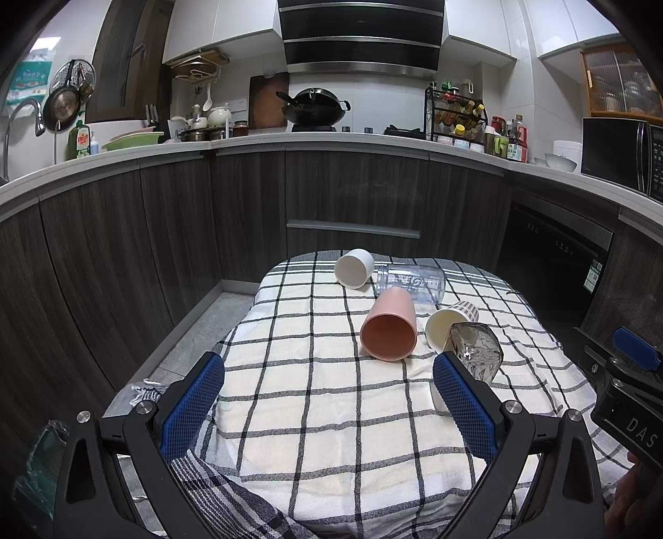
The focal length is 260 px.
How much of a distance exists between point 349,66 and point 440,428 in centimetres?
167.0

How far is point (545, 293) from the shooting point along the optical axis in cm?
63.6

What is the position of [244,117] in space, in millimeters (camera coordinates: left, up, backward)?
(561, 1093, -1376)

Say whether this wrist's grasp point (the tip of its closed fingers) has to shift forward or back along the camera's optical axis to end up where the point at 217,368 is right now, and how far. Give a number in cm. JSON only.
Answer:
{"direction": "back", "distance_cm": 3.2}

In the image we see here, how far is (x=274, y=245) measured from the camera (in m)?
1.19

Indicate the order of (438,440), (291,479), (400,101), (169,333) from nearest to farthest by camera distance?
(291,479), (438,440), (169,333), (400,101)

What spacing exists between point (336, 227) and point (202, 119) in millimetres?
1209

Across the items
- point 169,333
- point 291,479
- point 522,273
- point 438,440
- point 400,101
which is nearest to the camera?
point 291,479

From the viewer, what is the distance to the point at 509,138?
833 millimetres

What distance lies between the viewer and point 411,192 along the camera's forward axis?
979 millimetres

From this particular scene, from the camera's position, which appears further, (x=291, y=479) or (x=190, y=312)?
(x=190, y=312)

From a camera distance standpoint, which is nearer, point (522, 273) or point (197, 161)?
point (522, 273)

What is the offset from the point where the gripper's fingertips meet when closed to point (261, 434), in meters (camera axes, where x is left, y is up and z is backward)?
(0.068, -0.122, -0.092)

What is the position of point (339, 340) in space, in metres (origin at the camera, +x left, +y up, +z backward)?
(-0.016, -0.086, -0.366)

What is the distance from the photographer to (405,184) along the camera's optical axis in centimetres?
96.6

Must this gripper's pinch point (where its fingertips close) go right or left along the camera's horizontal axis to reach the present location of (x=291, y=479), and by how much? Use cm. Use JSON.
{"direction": "left", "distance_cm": 3.4}

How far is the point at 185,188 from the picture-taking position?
0.90 meters

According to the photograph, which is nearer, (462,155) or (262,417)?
(262,417)

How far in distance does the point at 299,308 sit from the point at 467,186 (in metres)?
0.92

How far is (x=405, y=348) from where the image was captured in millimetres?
323

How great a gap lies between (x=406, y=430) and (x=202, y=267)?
1158 millimetres

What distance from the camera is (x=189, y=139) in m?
1.30

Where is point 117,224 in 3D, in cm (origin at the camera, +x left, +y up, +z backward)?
(66.2, 17.8, -58.0)

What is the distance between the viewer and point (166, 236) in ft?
2.74

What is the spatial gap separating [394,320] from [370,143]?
0.82m

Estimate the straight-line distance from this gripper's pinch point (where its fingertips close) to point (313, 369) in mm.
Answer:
198

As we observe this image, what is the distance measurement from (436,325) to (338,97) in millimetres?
1532
